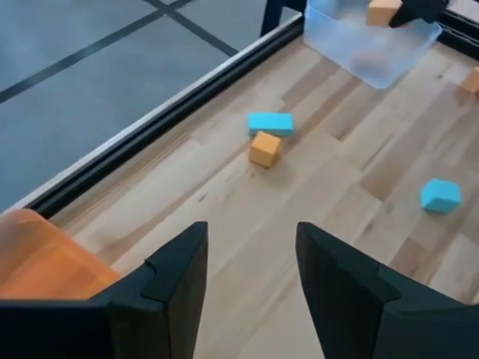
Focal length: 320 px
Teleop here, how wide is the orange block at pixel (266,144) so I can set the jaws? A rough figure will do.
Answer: 0.04 m.
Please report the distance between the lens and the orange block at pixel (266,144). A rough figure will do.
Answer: 0.41 m.
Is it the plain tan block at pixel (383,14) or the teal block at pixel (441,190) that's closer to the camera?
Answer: The teal block.
